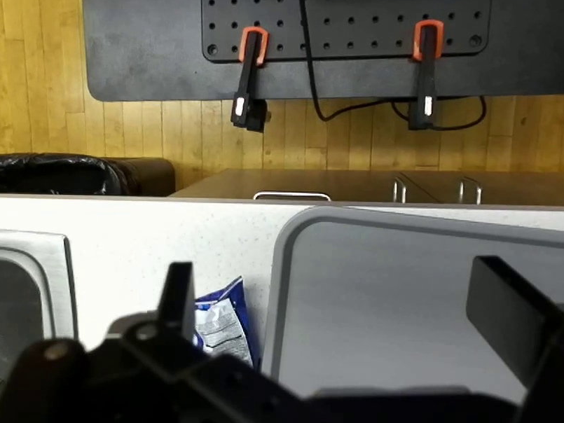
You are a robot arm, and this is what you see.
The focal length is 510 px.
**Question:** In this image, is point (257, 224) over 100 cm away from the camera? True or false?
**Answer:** False

